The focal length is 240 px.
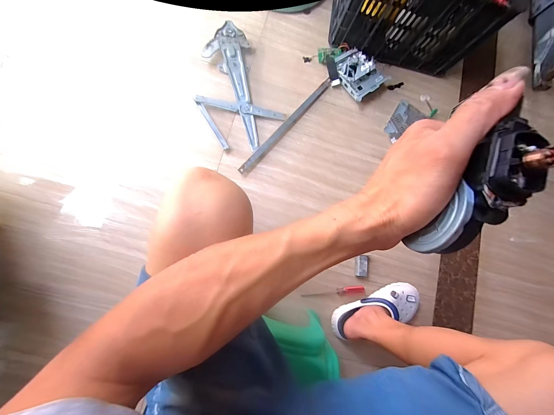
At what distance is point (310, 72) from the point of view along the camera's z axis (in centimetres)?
86.6

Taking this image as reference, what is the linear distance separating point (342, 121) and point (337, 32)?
31.9 centimetres

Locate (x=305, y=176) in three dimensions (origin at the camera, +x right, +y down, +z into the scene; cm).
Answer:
(9.6, -10.4, 79.9)

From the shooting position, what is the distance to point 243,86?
0.806 metres

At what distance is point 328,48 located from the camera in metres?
0.890

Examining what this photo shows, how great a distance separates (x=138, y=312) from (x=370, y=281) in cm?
76.5

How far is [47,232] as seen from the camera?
74.0cm

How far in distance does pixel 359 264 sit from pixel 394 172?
660 mm

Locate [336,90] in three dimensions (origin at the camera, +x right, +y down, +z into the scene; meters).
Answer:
(0.220, -0.435, 0.884)

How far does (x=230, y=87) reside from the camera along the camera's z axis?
82.0 cm

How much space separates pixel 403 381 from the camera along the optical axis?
1.289 ft

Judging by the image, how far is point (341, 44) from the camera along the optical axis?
2.833 ft

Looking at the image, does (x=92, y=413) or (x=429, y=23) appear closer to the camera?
(x=92, y=413)

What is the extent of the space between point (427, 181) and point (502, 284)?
1093mm

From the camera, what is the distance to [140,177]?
1.026 m

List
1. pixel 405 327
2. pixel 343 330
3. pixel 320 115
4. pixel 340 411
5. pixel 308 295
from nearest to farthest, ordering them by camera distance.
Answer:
pixel 340 411
pixel 405 327
pixel 343 330
pixel 308 295
pixel 320 115

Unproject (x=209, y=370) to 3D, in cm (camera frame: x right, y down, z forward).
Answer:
(-8.1, 19.5, 28.5)

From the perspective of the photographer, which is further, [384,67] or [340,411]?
[384,67]

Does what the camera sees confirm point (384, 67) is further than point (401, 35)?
Yes

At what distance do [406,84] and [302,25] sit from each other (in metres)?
0.460

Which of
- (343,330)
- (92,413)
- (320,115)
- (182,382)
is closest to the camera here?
(92,413)

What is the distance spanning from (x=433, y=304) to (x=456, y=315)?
9.3cm

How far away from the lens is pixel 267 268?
0.596ft
